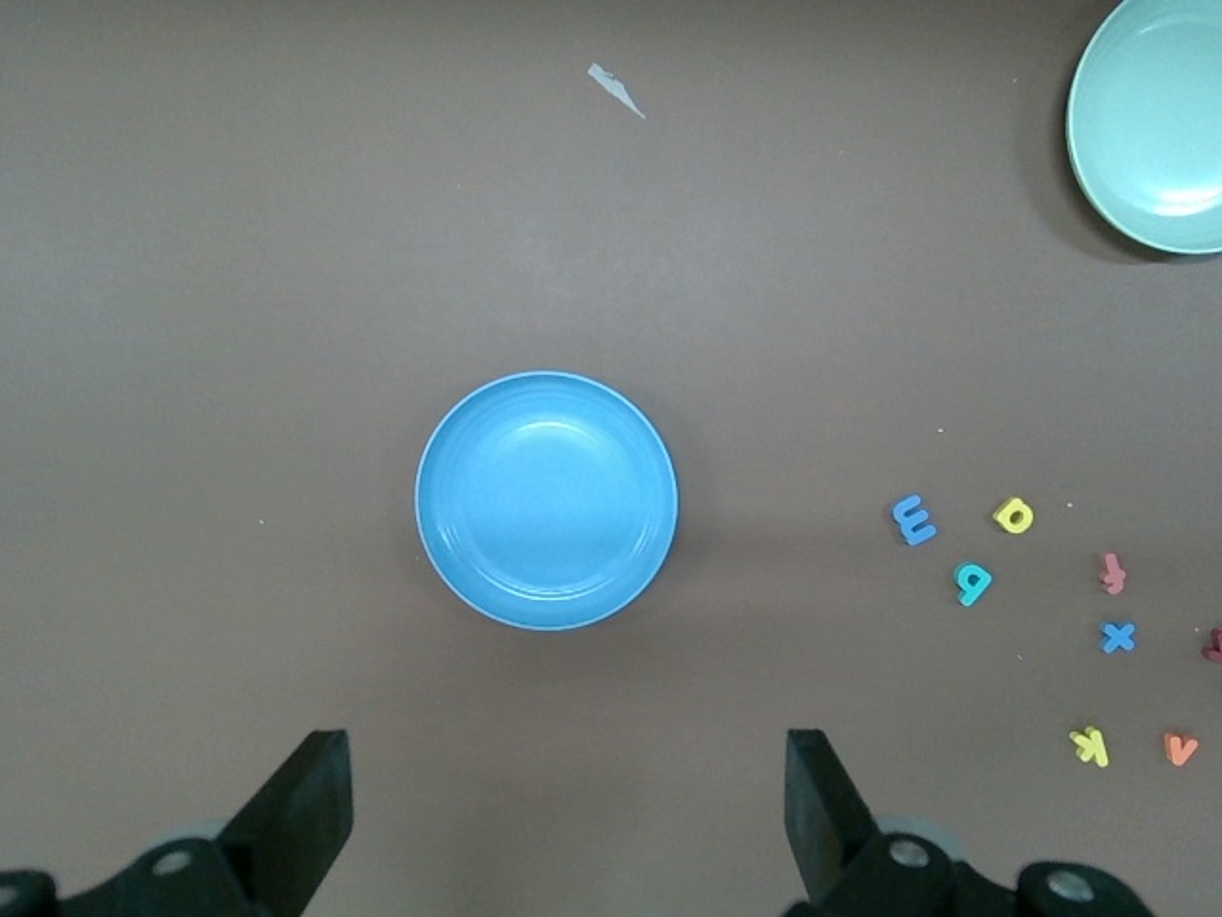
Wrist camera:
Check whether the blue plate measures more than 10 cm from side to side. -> yes
